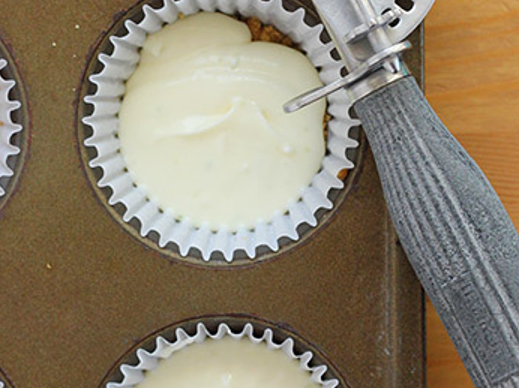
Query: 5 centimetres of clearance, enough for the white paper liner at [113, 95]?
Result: No.
